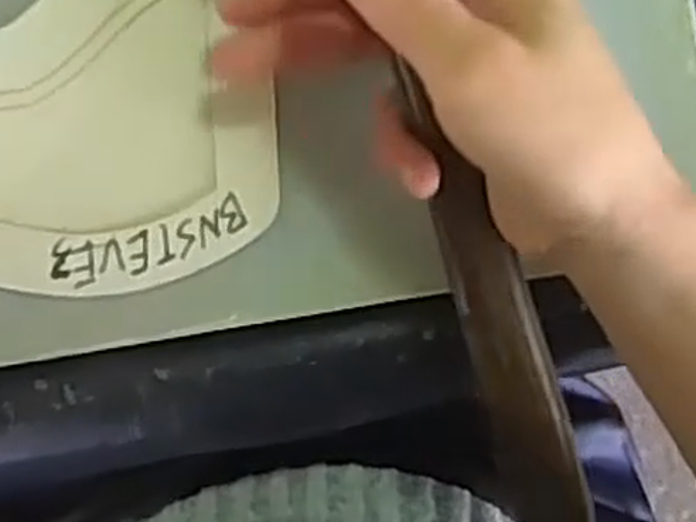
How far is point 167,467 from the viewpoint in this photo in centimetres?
44.3

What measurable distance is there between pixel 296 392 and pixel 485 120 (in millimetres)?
147

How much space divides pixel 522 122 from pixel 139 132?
0.445 ft

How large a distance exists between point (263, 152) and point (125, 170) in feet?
0.144

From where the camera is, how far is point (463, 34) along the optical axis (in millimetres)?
244

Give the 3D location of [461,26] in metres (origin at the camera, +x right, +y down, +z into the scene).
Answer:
(0.028, -0.057, 0.244)

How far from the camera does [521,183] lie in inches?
10.19

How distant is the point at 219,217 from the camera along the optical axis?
332 millimetres

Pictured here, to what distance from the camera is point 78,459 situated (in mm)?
384

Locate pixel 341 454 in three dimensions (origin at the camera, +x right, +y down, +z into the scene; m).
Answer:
(-0.002, 0.077, 0.435)

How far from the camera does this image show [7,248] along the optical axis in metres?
0.330

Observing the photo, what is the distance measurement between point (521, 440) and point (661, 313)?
6.8 cm

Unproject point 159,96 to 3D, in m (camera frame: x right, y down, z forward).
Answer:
(-0.060, -0.053, 0.327)

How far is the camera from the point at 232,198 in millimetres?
331

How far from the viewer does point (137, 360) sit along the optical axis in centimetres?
35.4

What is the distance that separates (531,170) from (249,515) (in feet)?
0.740

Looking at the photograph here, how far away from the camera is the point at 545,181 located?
0.833ft
